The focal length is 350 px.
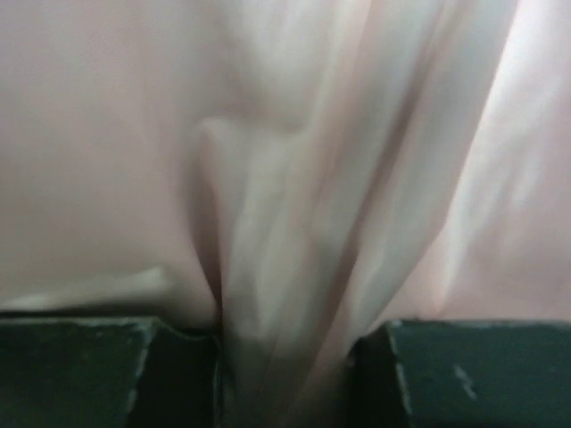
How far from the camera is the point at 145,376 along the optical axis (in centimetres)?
3.3

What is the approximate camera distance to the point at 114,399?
0.100 ft

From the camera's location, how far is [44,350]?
33 mm

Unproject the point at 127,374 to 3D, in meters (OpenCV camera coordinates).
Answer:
(-0.014, 0.015, 0.032)

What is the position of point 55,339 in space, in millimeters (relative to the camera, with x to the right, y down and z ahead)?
(-23, 12, 34)

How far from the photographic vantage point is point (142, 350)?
3.3cm

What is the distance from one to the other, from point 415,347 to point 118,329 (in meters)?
0.029

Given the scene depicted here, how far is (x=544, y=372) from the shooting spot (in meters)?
0.032

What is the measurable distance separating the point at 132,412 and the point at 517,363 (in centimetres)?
3.5

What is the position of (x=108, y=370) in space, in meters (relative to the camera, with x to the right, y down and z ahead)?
(-0.016, 0.014, 0.032)

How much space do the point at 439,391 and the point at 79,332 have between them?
0.035m

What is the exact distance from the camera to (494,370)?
0.104ft

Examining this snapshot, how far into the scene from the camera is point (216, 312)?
77 millimetres

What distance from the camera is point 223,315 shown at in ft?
0.255

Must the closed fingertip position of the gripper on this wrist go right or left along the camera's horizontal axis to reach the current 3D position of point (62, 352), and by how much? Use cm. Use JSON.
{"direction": "left", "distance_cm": 1.9}

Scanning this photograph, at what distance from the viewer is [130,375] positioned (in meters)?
0.032

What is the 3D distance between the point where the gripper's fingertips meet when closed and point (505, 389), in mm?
121

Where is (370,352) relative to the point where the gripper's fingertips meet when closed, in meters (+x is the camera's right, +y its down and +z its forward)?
(0.010, -0.005, -0.117)
